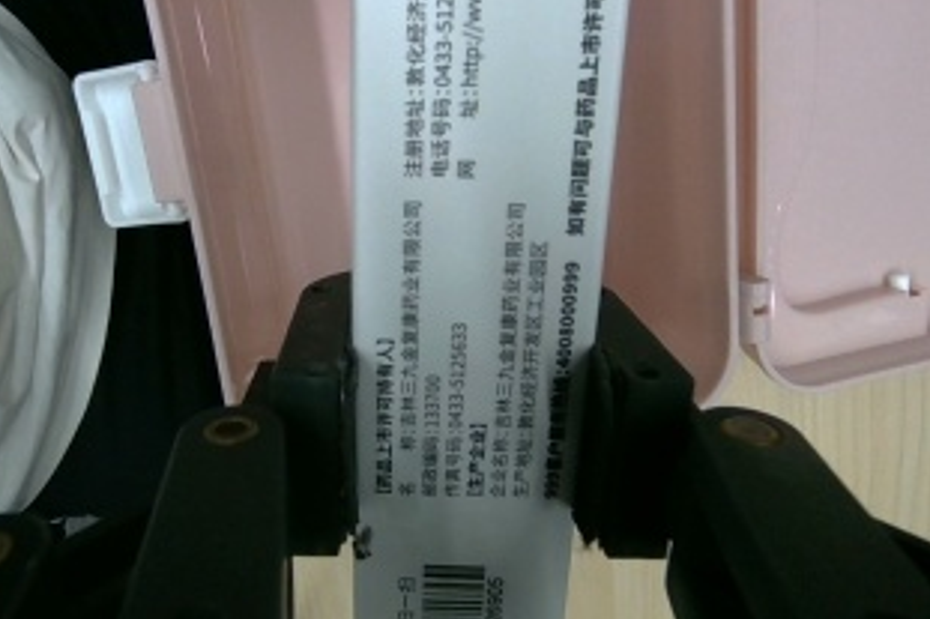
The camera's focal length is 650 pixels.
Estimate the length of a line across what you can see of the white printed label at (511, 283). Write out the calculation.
Physical size ≈ 2.6 cm
Opposite edges: (354, 282), (599, 285)
Size in pixels = √((599 - 354)² + (285 - 282)²) = 245 px
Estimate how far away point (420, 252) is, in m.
0.067
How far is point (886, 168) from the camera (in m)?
0.237
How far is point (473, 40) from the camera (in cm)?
6.1
